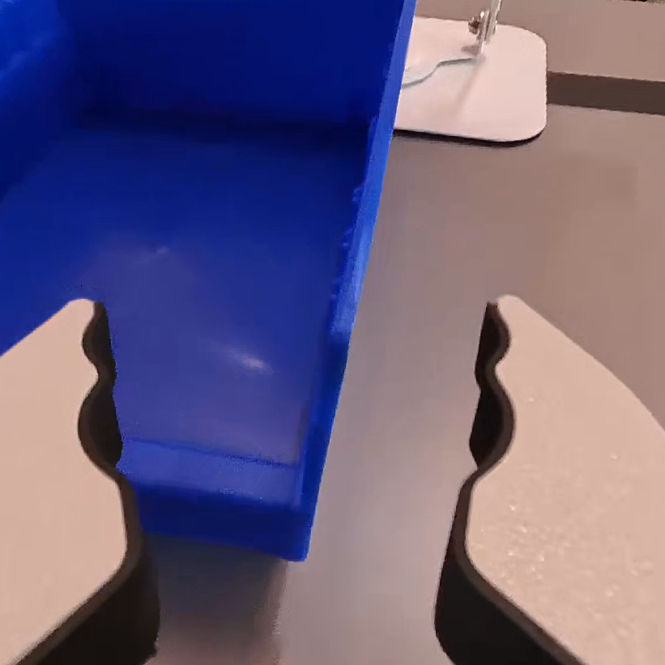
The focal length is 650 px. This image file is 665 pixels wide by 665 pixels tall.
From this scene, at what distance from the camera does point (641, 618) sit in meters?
0.068

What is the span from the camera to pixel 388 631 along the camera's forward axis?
19.3 cm

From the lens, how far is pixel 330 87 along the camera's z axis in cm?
37.7

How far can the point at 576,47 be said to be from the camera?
1.580 feet

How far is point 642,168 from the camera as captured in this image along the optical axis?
0.372m
